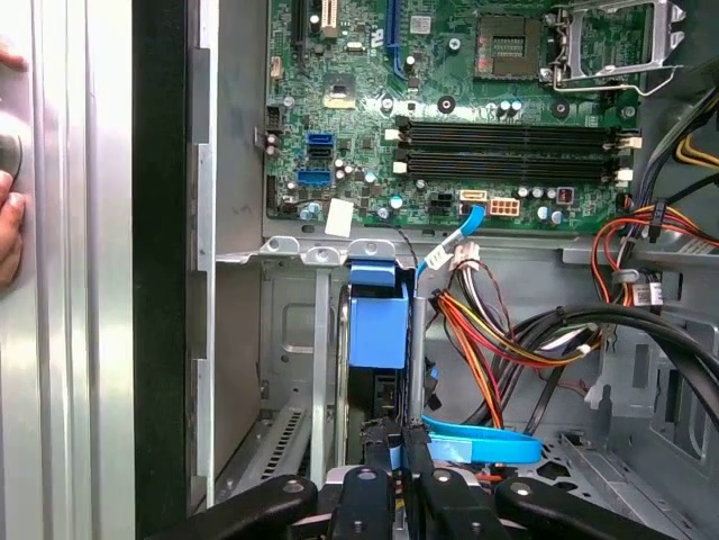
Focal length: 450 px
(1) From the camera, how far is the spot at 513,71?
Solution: 295 millimeters
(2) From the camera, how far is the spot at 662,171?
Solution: 306 millimeters
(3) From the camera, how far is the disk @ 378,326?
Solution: 169 millimeters
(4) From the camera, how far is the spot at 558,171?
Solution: 294 millimeters
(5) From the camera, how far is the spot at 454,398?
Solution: 331 millimeters
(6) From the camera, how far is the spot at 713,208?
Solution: 305 millimeters
